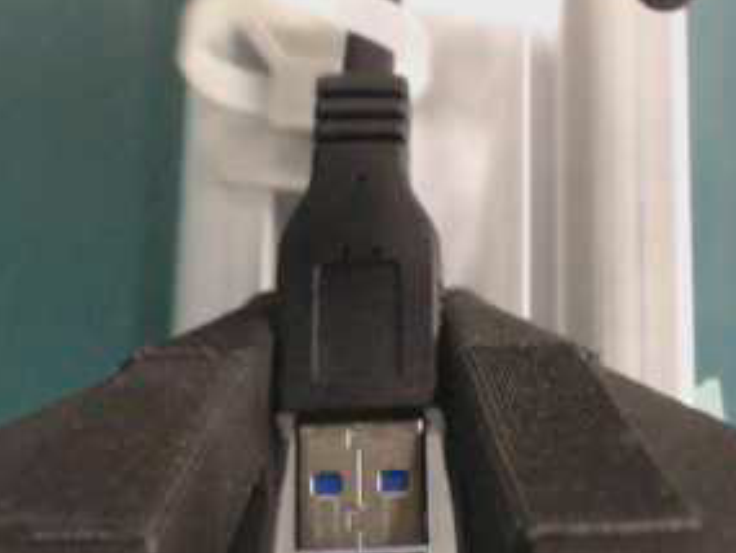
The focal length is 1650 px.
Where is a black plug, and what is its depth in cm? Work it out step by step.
Position in the image: (362, 244)
Edge pixels: (357, 73), (357, 414)
Size in pixels = 414 - 73 = 341 px
Actual size ≈ 3.5 cm
Depth = focal length * actual size / size in pixels = 1650 * 3.5 / 341 = 16.9 cm
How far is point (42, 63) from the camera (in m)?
0.23
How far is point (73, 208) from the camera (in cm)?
22.3
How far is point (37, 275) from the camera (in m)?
0.22
